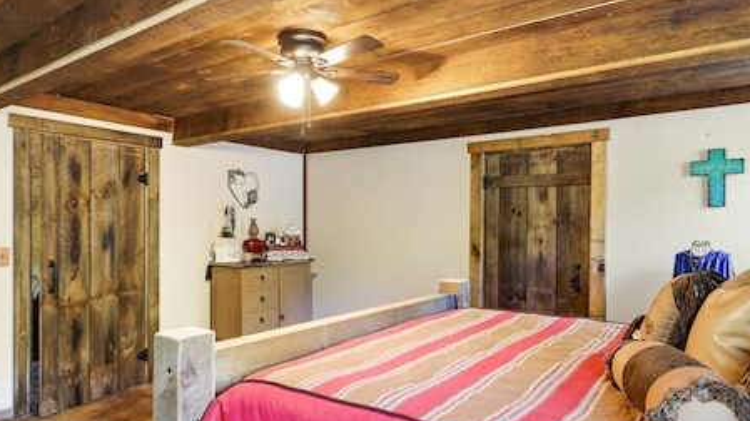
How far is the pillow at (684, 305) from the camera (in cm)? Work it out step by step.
Opposite edges: (703, 270), (659, 342)
Actual size ≈ 28.9 cm
Apparent size = √((703 − 659)² + (342 − 270)²) = 84 px
Focal length ≈ 500 px
Distance = focal length × actual size ÷ apparent size = 500 × 28.9 ÷ 84 = 172.0 cm
